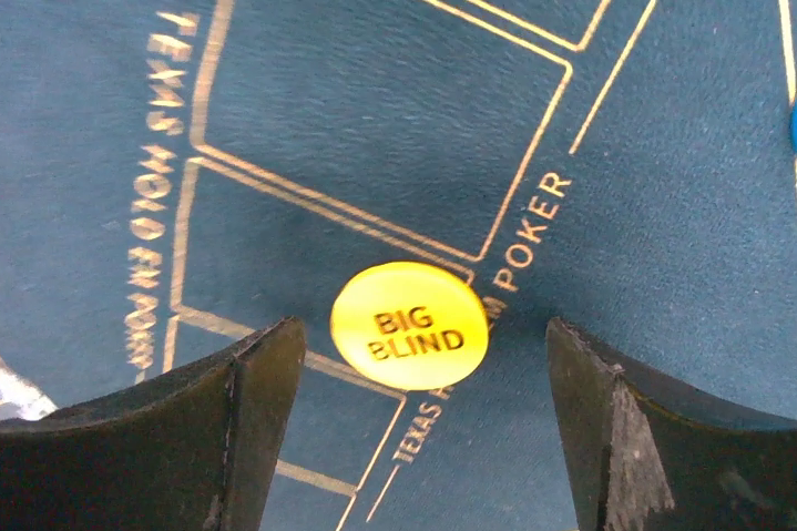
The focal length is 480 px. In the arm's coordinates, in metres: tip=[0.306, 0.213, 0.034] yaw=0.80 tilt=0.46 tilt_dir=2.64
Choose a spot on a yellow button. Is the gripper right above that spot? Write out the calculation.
Yellow button: at (409, 326)
Spot straight below the gripper: (423, 323)
Offset right in the image ~ -0.004 m
Offset up in the image ~ -0.001 m
Image right, in the arm's axes = (cos(yaw), sin(yaw)) = (cos(0.80), sin(0.80)) = (0.697, 0.717)
Image up, in the arm's axes = (-sin(yaw), cos(yaw)) = (-0.717, 0.697)
Move = offset right * image right + offset up * image up = -0.004 * (0.697, 0.717) + (-0.001) * (-0.717, 0.697) = (-0.002, -0.004) m
Goal = tip + move = (0.306, 0.213) + (-0.002, -0.004) = (0.304, 0.209) m
Length of the move = sqrt((-0.002)**2 + (-0.004)**2) = 0.004 m
Lined up (within 0.02 m)? 0.004 < 0.02, so yes
